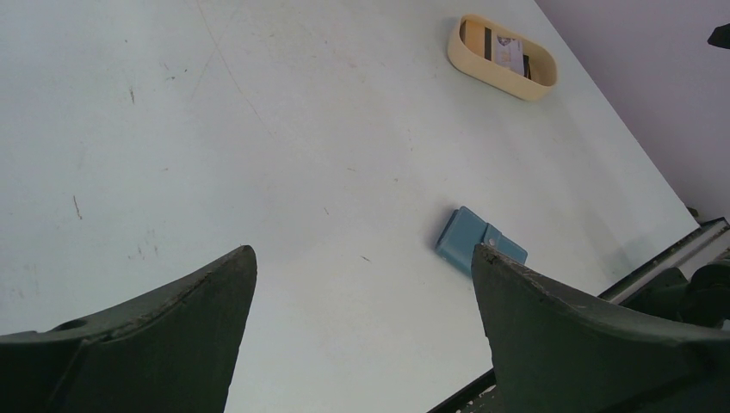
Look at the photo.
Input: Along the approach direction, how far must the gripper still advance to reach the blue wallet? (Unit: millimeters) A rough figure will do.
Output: About 181 mm along the axis.
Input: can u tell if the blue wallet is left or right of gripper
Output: Right, as far as I can tell.
